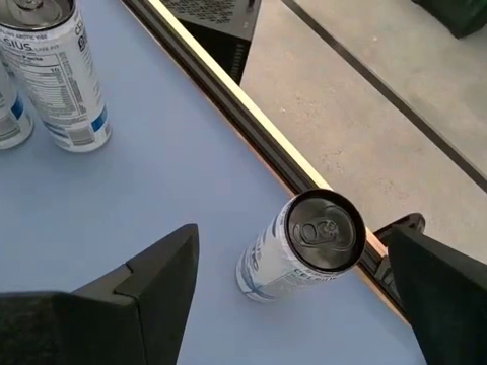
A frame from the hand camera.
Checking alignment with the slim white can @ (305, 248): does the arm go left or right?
right
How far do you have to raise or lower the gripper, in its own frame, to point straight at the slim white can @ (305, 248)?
49 mm down
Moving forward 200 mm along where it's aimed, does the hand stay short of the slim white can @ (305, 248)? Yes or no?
no
